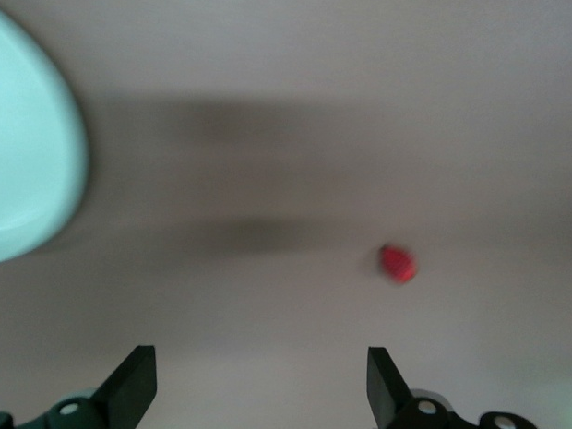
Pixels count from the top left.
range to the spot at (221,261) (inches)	12.8
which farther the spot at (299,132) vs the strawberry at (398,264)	strawberry at (398,264)
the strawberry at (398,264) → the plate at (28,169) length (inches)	12.4
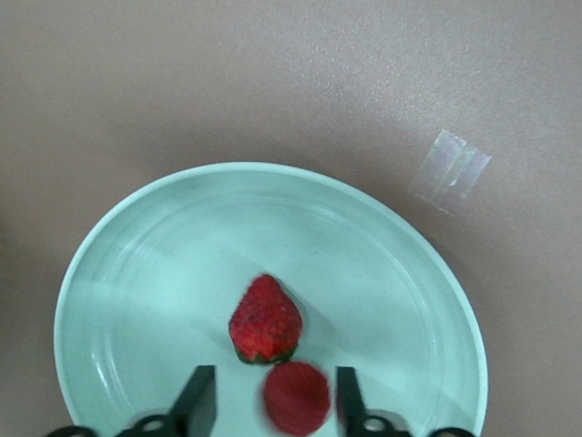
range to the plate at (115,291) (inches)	8.0
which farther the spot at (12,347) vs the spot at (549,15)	spot at (12,347)
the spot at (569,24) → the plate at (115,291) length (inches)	8.9
